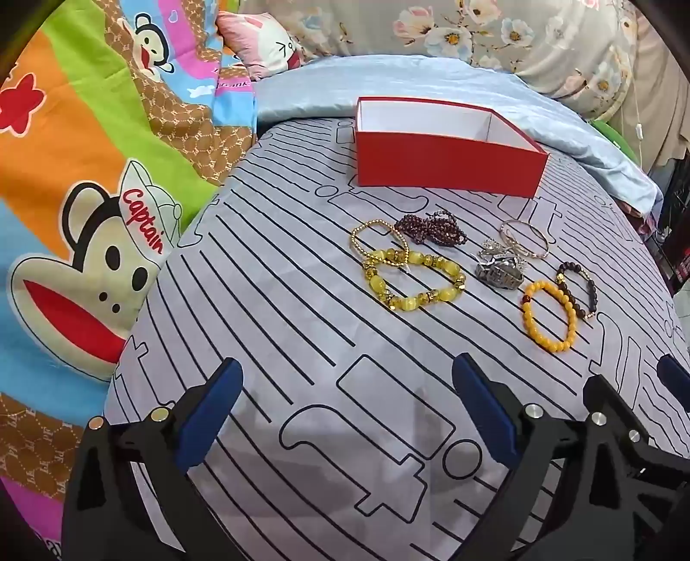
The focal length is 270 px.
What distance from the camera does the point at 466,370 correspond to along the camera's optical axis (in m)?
0.100

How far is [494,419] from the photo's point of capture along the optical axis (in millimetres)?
71

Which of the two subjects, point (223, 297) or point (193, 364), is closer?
point (193, 364)

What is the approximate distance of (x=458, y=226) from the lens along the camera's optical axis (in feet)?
0.740

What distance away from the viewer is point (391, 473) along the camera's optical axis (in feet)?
0.393

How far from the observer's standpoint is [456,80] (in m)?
0.651

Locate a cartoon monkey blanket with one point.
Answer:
(86,194)

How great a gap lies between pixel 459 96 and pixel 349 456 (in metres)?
0.681

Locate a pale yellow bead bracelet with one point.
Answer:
(415, 280)

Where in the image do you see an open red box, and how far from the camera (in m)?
(443, 167), 0.254 m

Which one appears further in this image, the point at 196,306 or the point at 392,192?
the point at 392,192

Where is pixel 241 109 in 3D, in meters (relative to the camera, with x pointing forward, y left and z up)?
(0.420, 0.208, 0.341)

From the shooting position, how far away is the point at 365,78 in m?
0.577

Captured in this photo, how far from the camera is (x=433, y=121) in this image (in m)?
0.363

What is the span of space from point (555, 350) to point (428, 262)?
5.09 inches

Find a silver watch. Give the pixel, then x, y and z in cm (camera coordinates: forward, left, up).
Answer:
(501,269), at (18.4, -12.3, 0.9)

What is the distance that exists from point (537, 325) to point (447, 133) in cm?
35.2

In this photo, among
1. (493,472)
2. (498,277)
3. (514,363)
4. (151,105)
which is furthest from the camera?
(151,105)

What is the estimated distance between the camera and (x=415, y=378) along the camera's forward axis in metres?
0.156

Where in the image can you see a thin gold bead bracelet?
[376,235]

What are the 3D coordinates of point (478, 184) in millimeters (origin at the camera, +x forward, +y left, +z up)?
(265, -153, 110)

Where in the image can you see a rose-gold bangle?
(524, 237)

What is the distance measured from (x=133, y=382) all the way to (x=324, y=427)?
0.519ft
